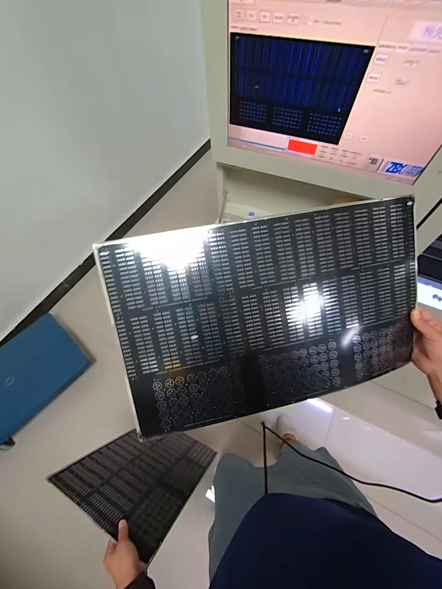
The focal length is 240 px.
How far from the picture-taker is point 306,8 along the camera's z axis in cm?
35.4

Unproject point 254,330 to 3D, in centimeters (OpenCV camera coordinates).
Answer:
(5.4, 5.7, 37.6)

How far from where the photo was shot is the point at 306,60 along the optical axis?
1.318 feet

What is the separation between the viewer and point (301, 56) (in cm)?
40.0

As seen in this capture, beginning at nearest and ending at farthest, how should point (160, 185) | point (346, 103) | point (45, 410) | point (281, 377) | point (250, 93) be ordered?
point (281, 377), point (346, 103), point (250, 93), point (45, 410), point (160, 185)

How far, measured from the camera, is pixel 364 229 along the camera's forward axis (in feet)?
1.256

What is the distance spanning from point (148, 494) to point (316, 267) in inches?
27.40

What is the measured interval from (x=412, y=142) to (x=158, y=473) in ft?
3.266

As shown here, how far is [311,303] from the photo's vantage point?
0.386 metres

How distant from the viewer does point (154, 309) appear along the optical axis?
35.5 centimetres

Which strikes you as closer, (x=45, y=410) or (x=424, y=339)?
(x=424, y=339)

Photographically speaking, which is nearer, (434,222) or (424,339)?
(424,339)

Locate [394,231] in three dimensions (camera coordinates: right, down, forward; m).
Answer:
(0.290, -0.105, 0.396)

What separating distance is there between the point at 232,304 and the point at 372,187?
438 mm

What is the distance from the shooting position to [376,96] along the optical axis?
0.399m

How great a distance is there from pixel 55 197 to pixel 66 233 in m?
0.222

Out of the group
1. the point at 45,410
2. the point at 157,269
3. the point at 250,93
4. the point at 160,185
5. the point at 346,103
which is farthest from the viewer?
the point at 160,185

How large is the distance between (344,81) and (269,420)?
129.7cm

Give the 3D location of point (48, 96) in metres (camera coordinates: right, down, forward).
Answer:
(-0.935, -1.068, 1.284)

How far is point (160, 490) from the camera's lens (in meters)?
0.636

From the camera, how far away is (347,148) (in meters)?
0.477

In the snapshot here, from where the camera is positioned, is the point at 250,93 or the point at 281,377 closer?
the point at 281,377

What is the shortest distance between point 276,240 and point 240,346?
0.571ft
